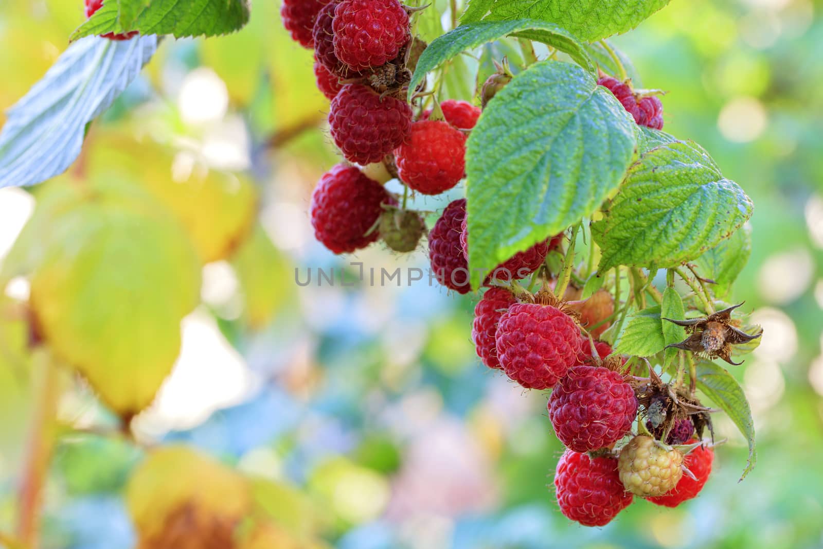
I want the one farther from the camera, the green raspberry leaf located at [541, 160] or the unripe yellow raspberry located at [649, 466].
The unripe yellow raspberry

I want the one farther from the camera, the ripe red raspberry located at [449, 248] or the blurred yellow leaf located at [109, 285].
The blurred yellow leaf

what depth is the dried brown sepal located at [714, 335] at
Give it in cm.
Around 22.6 centimeters

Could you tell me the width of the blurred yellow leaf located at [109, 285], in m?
Around 0.057 meters

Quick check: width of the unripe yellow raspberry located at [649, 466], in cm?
Around 1.5 centimeters

